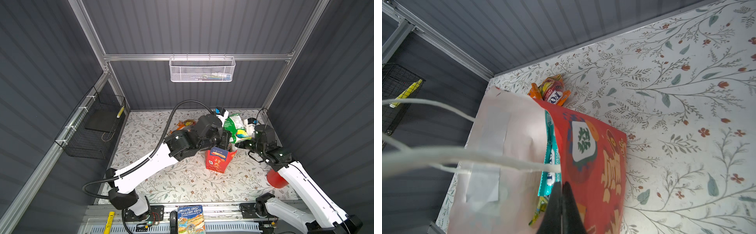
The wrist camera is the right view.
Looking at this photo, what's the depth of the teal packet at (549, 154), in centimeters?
Estimated at 17.3 cm.

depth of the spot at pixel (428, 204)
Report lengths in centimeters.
About 57.7 cm from the camera.

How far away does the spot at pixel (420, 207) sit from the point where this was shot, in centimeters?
Roughly 55.8 cm.

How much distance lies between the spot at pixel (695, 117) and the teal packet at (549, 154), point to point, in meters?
~0.316 m

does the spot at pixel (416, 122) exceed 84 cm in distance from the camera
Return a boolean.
False

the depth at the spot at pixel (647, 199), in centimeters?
The camera is 26.4 cm from the spot at pixel (647, 199).

